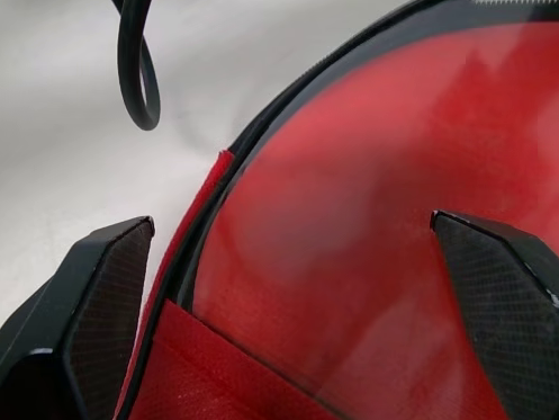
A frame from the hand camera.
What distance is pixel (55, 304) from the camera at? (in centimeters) 6.3 cm.
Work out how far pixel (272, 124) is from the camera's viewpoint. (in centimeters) 14.1 cm.
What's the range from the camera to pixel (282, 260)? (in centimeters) 11.3 cm.
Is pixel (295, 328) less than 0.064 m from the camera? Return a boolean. False
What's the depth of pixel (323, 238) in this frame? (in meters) 0.116 m.
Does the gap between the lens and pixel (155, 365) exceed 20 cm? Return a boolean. False
